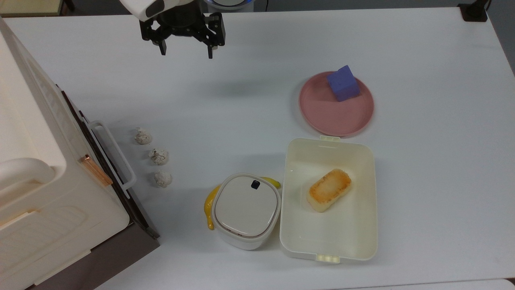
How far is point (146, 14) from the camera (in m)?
0.529
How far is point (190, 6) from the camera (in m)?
0.577
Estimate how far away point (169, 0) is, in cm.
53.4
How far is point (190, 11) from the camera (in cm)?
58.3
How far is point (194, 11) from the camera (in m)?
0.592
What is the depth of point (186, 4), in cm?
56.6
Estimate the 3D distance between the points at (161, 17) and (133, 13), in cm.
7.8
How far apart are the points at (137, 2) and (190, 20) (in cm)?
10.4
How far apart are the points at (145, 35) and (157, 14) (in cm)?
7.9
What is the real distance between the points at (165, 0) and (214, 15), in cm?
12.0
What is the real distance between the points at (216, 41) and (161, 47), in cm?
11.3
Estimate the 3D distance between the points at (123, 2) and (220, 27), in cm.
18.0
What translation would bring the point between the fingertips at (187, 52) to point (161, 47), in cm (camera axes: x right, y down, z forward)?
-4.4, -0.3, -2.6
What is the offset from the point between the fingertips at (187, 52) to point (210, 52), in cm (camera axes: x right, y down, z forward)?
4.9, 0.5, -2.0
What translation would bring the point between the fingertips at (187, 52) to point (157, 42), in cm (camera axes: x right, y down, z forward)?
-5.2, -1.0, -3.3
